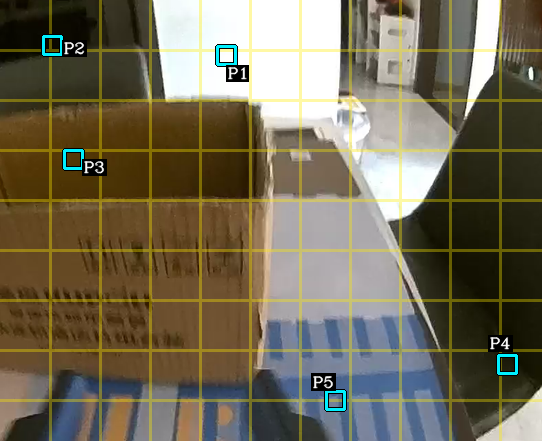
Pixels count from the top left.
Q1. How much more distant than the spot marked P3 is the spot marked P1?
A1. Approximately 102.1cm

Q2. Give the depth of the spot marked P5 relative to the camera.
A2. Approximately 27.4cm

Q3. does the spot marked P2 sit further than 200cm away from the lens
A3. Yes

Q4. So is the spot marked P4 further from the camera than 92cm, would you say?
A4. No

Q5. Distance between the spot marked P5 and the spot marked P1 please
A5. Approximately 127.0cm

